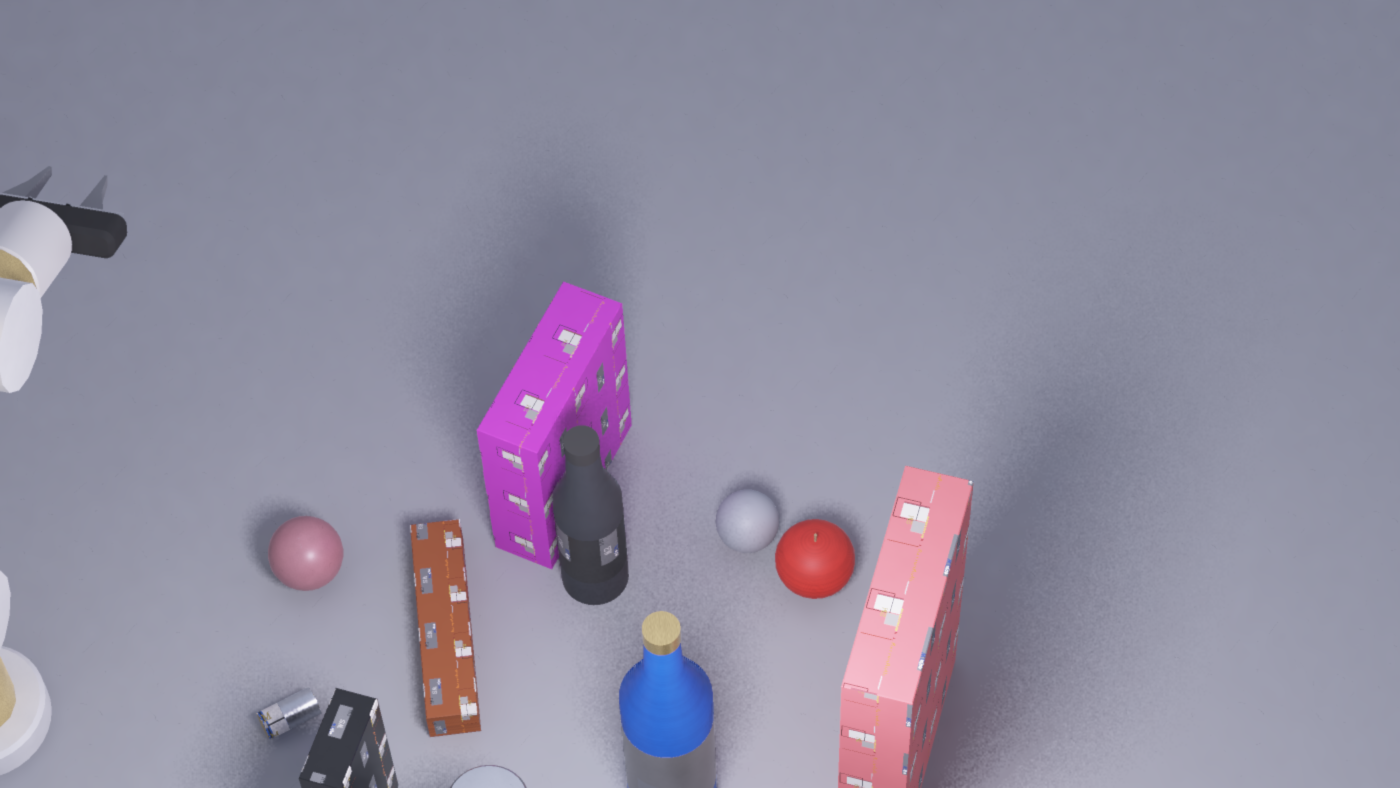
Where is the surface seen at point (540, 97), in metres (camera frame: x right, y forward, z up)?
(-0.158, 3.048, 0.293)

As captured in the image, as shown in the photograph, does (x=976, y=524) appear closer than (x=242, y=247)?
Yes

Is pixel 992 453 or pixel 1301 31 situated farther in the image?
pixel 1301 31

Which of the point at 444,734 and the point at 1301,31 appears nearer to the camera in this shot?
the point at 444,734

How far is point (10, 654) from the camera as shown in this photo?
105.82 inches

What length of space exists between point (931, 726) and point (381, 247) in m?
0.74

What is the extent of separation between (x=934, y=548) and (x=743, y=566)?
0.38 m

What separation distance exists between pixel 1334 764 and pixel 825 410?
0.56 meters

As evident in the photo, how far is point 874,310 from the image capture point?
290.3 centimetres

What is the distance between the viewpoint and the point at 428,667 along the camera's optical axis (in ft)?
8.76

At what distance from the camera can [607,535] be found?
2.65 metres

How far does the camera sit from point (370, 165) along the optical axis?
3007 mm

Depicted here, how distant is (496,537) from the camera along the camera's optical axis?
275.7 centimetres

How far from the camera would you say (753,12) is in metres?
3.10

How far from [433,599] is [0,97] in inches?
29.61

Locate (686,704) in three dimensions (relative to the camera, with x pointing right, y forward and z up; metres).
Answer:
(-0.011, 2.451, -0.247)

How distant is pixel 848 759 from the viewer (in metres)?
2.45
